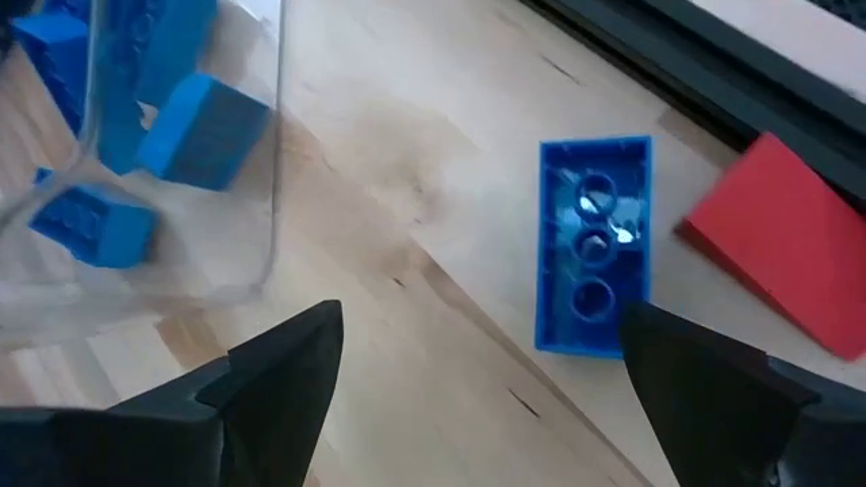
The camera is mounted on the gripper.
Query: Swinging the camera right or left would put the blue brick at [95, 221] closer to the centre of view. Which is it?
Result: left
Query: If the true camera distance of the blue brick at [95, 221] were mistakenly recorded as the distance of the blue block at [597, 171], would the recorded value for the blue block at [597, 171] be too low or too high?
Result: too high
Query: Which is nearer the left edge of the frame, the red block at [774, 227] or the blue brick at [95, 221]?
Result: the blue brick
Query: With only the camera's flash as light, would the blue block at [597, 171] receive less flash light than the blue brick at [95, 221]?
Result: no
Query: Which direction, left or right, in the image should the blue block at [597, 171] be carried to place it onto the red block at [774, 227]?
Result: right
